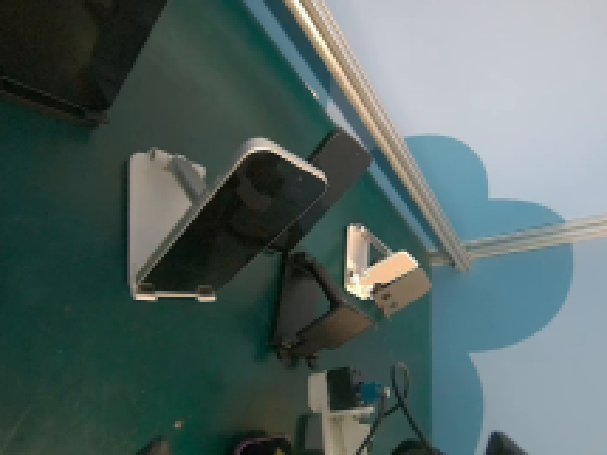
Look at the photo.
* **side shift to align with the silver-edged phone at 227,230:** Left by 2.6 inches.
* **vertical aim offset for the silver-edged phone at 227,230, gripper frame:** Up by 0.6 inches.
